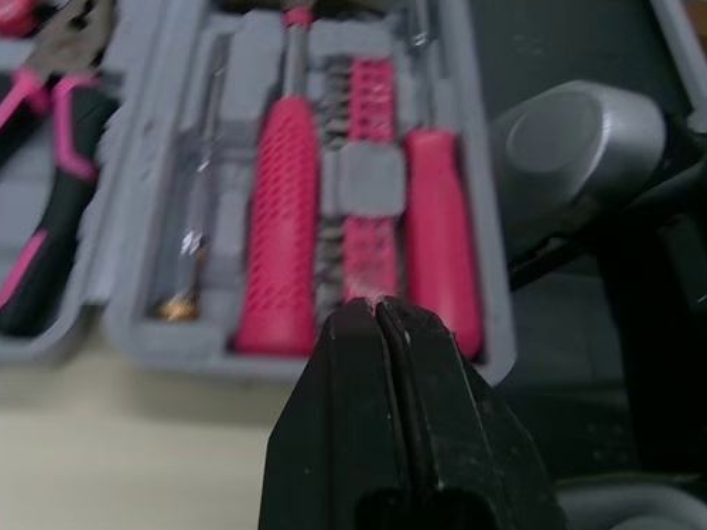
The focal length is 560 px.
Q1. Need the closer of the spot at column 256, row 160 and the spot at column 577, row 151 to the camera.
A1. spot at column 256, row 160

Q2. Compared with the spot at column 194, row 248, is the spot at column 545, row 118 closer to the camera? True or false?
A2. false

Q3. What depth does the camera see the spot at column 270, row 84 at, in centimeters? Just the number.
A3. 20.4

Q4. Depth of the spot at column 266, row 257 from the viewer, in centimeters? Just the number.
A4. 17.1

